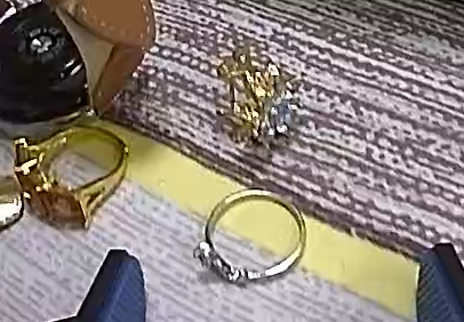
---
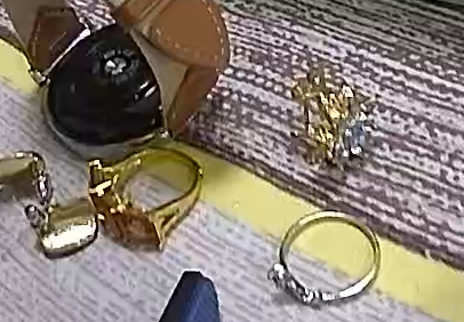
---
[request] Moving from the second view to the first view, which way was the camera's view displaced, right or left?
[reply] Right.
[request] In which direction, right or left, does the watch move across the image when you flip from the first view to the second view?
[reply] Right.
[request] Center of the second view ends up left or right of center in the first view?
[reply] Left.
